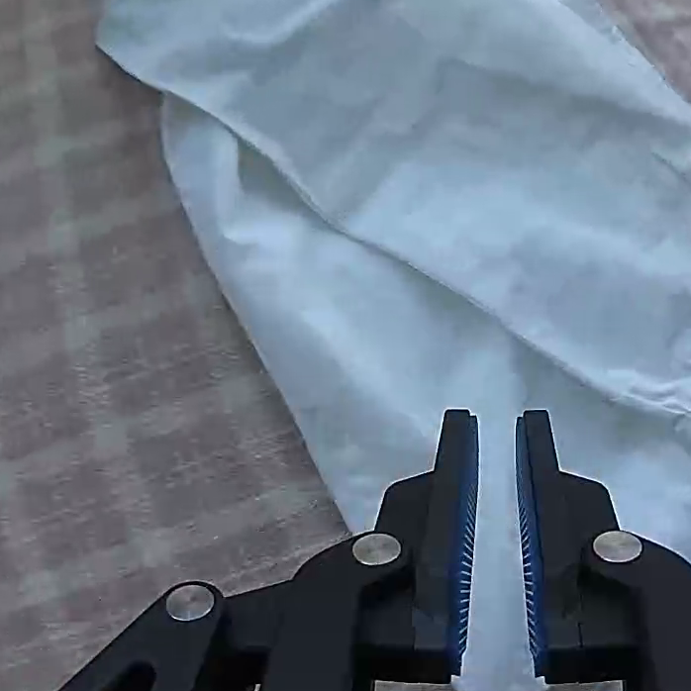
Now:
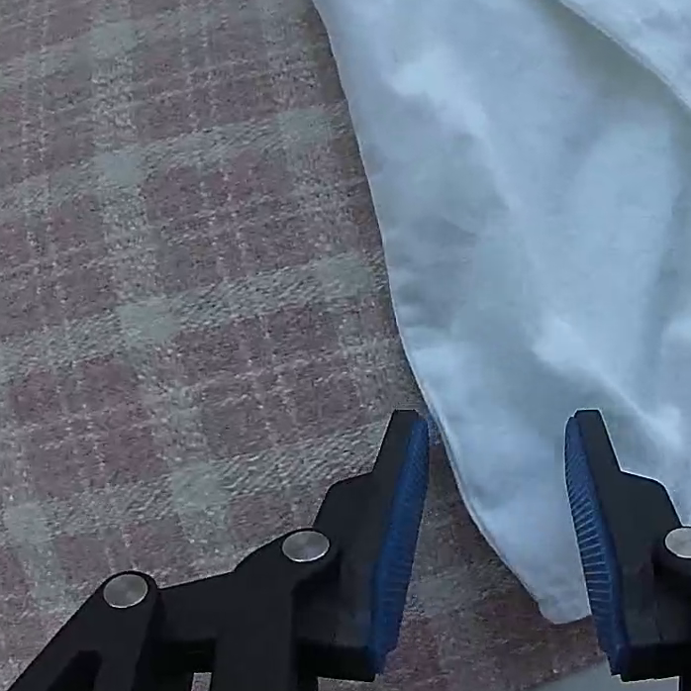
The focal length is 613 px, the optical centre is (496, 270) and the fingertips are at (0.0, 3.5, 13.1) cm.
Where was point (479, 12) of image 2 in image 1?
[353, 279]
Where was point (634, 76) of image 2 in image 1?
[475, 312]
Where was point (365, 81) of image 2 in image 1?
[278, 353]
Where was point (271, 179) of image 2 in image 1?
[222, 437]
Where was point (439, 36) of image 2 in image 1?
[326, 305]
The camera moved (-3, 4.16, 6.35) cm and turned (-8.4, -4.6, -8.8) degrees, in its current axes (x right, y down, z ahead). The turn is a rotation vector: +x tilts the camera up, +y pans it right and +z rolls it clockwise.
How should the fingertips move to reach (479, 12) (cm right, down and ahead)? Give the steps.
Match in image 1: (353, 279)
Lens distortion: too large to triangulate
Estimated depth ~ 16.7 cm
Right of the camera ~ -0.5 cm
Down from the camera ~ -7.5 cm
Offset = (right, down, depth) - fingertips = (-0.5, -7.5, 16.7) - (0.0, 3.5, 13.1) = (-0.5, -11.0, 3.6) cm
Between the fingers? no
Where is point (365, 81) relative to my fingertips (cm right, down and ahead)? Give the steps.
Match in image 1: (278, 353)
Lens distortion: too large to triangulate
Estimated depth ~ 15.3 cm
Right of the camera ~ -3.4 cm
Down from the camera ~ -5.0 cm
Offset = (right, down, depth) - fingertips = (-3.4, -5.0, 15.3) - (0.0, 3.5, 13.1) = (-3.4, -8.5, 2.2) cm
Between the fingers? no
